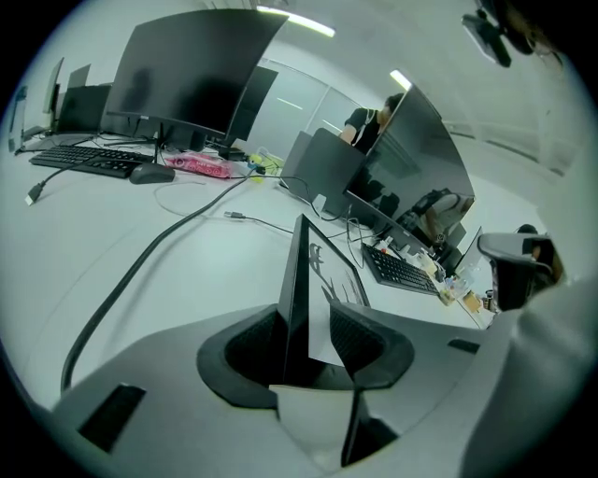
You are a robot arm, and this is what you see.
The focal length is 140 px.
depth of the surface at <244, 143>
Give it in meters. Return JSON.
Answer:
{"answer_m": 2.269}
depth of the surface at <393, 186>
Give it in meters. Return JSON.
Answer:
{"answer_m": 0.341}
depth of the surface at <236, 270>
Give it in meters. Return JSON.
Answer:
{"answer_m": 0.150}
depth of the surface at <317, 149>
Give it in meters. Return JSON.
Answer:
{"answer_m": 0.398}
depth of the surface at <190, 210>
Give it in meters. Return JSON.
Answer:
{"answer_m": 0.184}
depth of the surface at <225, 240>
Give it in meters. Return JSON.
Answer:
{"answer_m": 0.177}
